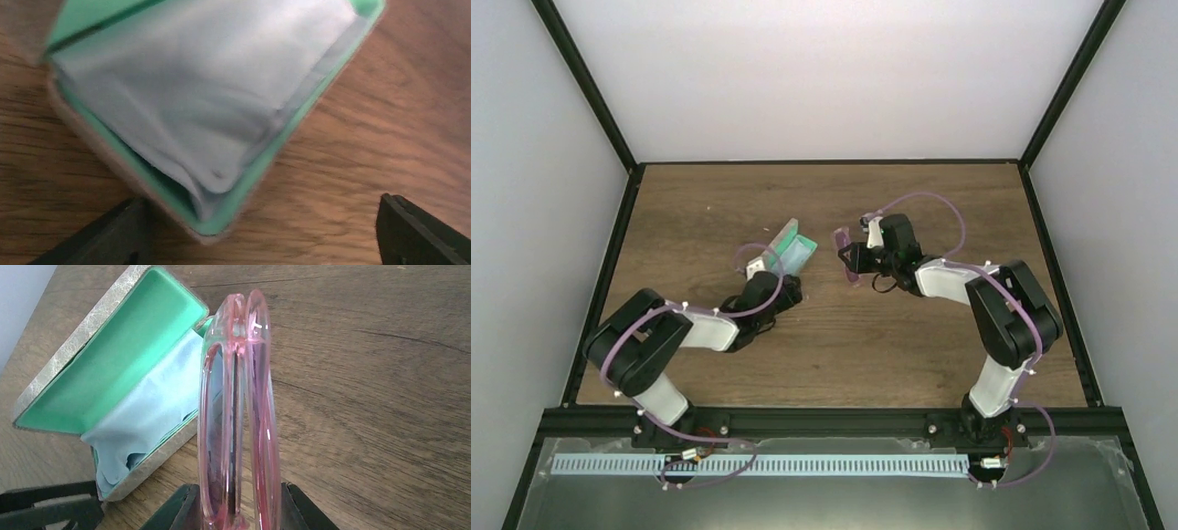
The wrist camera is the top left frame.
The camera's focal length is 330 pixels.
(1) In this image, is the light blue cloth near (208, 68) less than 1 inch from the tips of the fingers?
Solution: no
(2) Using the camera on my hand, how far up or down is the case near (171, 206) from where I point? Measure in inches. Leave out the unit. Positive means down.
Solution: -0.2
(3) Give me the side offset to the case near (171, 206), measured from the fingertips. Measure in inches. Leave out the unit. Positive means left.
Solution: 1.0
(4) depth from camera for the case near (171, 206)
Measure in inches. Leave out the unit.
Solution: 3.6
